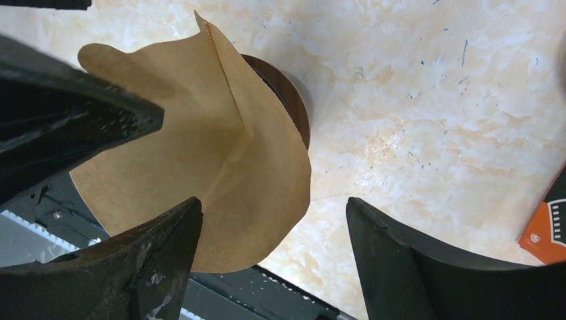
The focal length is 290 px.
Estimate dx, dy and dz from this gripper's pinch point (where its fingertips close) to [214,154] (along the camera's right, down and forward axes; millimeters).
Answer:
(-32, -24, 2)

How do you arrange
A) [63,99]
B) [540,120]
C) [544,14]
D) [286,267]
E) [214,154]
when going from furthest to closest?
1. [286,267]
2. [540,120]
3. [544,14]
4. [214,154]
5. [63,99]

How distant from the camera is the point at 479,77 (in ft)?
0.931

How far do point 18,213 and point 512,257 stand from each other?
2.136 ft

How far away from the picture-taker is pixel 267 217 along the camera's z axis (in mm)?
127

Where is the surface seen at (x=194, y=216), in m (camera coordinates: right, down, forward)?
(-0.041, 0.025, 0.134)

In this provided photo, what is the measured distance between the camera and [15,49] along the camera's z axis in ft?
0.240

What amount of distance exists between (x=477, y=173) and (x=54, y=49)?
506mm

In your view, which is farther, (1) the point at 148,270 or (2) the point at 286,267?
(2) the point at 286,267

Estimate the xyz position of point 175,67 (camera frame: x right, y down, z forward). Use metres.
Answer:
(-0.051, -0.045, 0.137)

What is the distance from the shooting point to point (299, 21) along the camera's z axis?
294mm

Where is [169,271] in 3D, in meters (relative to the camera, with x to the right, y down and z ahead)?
(-0.041, 0.039, 0.103)

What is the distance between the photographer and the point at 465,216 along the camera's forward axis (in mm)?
324

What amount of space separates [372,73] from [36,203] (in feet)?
1.550

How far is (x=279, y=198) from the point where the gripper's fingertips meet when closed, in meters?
0.027

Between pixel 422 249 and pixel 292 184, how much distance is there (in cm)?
5.2

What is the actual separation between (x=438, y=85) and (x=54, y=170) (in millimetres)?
316

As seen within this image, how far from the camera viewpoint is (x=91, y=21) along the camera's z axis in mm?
325

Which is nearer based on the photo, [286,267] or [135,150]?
[135,150]

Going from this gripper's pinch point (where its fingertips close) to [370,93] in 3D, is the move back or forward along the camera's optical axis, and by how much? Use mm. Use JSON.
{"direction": "forward", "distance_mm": 154}

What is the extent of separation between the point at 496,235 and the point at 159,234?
0.370m

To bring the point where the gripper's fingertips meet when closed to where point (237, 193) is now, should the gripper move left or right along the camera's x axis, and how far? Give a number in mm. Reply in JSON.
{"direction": "left", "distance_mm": 18}

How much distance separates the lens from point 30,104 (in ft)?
0.259

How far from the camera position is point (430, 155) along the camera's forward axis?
0.311 meters

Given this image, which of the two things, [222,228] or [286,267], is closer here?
[222,228]

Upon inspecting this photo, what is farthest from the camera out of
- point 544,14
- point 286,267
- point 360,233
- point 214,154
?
point 286,267

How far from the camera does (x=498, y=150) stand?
300 millimetres
